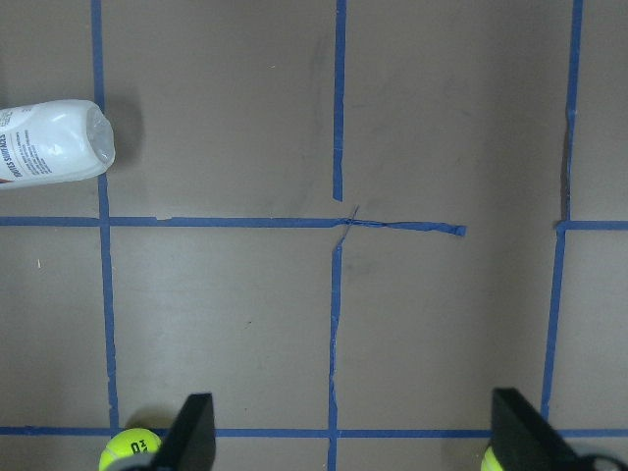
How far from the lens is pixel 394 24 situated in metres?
0.455

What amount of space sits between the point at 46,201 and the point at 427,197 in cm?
39.8

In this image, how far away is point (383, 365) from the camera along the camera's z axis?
50.1cm

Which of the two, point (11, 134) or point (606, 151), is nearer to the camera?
point (11, 134)

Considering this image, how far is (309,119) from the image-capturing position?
1.530 feet

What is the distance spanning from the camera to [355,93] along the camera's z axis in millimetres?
463

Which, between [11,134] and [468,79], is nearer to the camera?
[11,134]

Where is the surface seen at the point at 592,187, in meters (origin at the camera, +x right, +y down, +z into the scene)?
(0.291, -0.052, 0.478)

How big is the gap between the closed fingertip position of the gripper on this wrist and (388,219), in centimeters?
33.5

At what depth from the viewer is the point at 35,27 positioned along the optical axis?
453 mm

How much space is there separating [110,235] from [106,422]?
0.211 m

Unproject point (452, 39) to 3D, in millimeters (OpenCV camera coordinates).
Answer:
(138, -199, 457)

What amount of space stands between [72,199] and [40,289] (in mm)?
105

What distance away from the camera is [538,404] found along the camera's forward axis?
0.508 meters

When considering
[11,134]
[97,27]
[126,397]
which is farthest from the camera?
[126,397]

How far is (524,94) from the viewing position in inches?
18.29

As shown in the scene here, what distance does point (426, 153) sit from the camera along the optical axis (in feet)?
1.548

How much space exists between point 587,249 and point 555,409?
0.183 metres

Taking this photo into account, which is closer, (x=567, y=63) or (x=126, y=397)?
(x=567, y=63)

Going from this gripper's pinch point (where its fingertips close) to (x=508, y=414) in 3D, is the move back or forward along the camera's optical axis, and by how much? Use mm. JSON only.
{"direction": "back", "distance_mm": 29}

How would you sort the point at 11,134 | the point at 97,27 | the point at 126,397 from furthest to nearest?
1. the point at 126,397
2. the point at 97,27
3. the point at 11,134

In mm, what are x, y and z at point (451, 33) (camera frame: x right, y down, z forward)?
(137, -204, 456)

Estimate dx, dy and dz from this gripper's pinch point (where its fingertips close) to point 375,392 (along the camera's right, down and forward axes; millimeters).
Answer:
(54, 114, 344)

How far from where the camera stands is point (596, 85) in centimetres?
46.4

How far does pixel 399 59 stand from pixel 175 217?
282 mm

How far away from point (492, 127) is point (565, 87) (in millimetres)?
84

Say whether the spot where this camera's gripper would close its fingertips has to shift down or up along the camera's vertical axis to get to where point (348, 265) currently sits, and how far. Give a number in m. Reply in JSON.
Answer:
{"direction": "up", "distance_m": 0.028}
